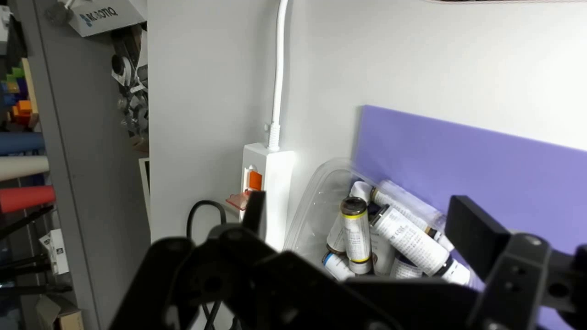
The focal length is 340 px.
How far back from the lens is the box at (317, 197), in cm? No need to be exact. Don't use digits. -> thirty-eight centimetres
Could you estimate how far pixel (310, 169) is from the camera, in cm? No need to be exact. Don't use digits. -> thirty-nine centimetres
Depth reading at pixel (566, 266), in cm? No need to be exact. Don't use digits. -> eleven centimetres
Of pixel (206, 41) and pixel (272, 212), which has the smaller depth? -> pixel (272, 212)
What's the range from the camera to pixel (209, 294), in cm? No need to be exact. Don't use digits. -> eleven centimetres
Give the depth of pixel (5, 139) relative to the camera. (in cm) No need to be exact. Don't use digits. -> one hundred twenty-one centimetres
